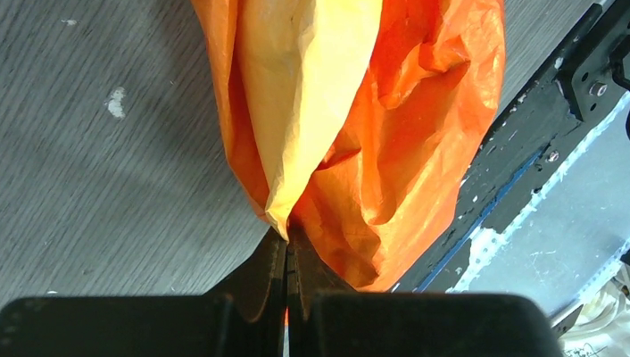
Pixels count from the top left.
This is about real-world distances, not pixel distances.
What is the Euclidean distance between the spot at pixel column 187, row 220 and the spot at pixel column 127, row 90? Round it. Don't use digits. six centimetres
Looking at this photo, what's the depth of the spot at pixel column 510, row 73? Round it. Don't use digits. twenty-three centimetres
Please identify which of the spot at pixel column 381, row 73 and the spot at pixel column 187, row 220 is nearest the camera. the spot at pixel column 381, row 73
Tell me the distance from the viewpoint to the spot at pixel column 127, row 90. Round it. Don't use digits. thirteen centimetres
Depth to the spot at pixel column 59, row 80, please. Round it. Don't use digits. eleven centimetres
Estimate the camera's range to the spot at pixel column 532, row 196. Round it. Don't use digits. thirty-three centimetres
